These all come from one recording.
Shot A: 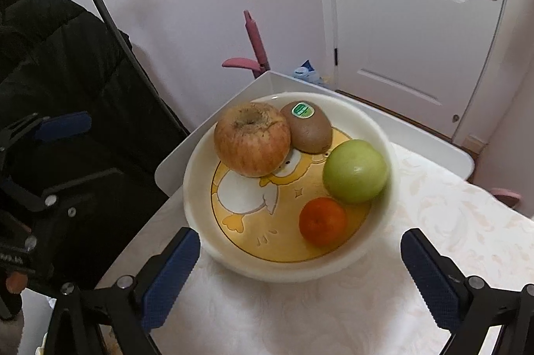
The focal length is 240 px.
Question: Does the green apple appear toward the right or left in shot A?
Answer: Right

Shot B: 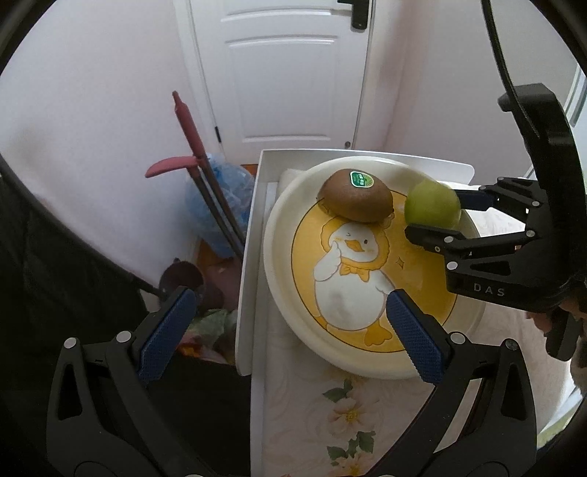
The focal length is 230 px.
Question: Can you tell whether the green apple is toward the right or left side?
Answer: Right

